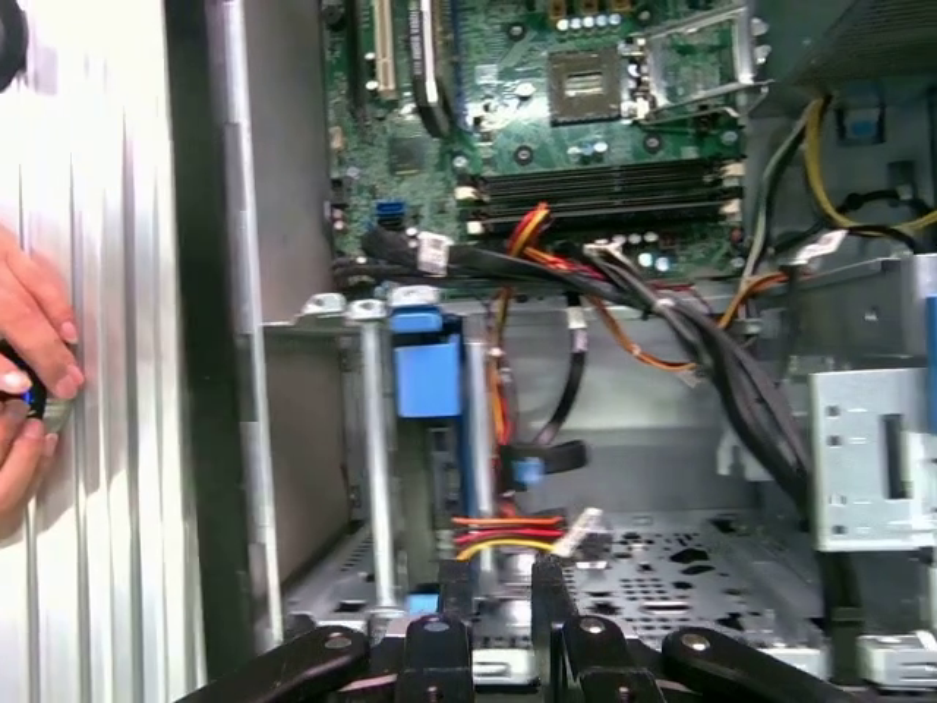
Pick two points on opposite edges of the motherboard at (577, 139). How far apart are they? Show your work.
True span ~ 24.4 cm
Edges: (330, 139), (743, 139)
Span in the image = 743 - 330 = 413 px
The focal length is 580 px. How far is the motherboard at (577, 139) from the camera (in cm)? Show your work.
Distance from the camera = focal length * true span / span in the image = 580 * 24.4 / 413 = 34.3 cm
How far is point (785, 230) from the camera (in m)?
0.335
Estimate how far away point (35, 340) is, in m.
0.370
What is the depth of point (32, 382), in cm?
37.7
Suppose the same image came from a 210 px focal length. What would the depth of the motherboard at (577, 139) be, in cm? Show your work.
Distance from the camera = focal length * true span / span in the image = 210 * 24.4 / 413 = 12.4 cm
